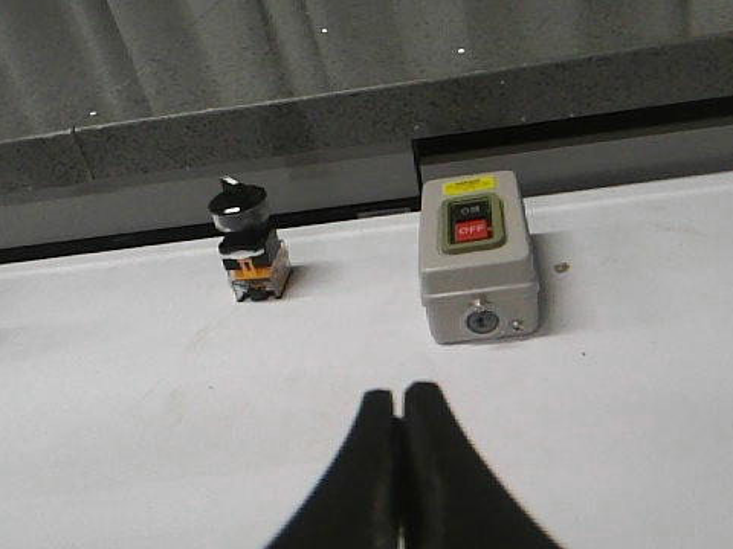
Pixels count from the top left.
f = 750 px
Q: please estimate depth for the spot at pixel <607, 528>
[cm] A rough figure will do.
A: 29 cm
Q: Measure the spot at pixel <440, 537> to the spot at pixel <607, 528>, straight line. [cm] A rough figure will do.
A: 24 cm
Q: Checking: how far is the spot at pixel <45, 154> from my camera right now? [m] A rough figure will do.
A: 0.52 m
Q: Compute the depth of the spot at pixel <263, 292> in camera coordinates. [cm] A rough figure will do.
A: 46 cm
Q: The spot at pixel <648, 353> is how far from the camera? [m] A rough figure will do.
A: 0.36 m
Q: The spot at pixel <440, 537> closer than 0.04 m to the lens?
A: no
